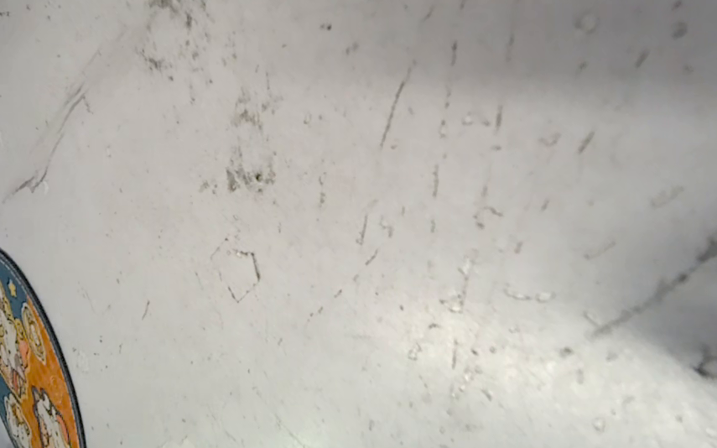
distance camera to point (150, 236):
0.224 m
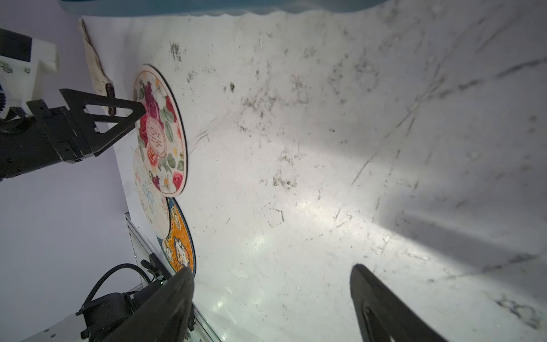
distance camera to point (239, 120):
0.169 m
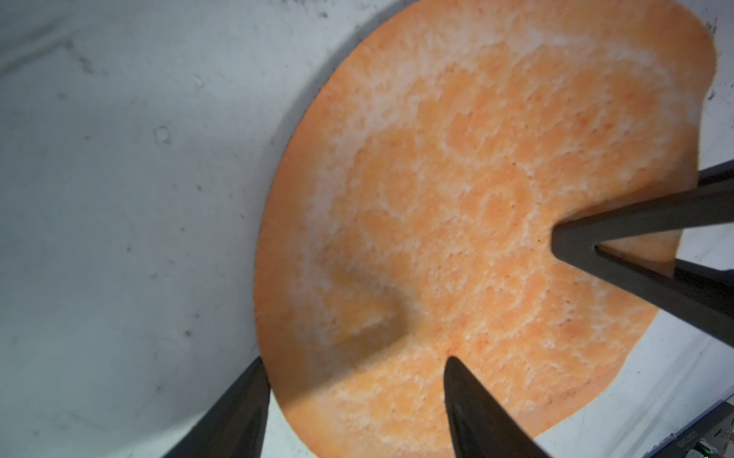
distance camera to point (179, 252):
0.079 m
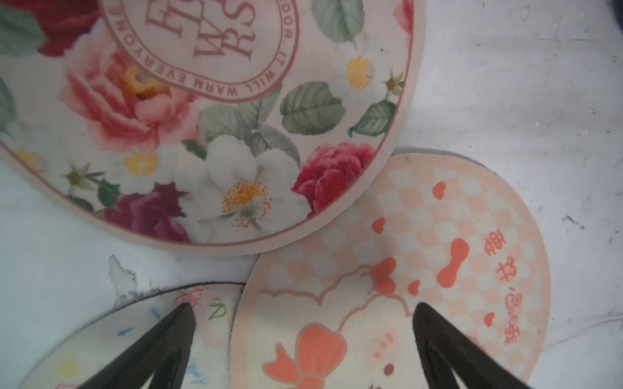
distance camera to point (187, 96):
0.083 m
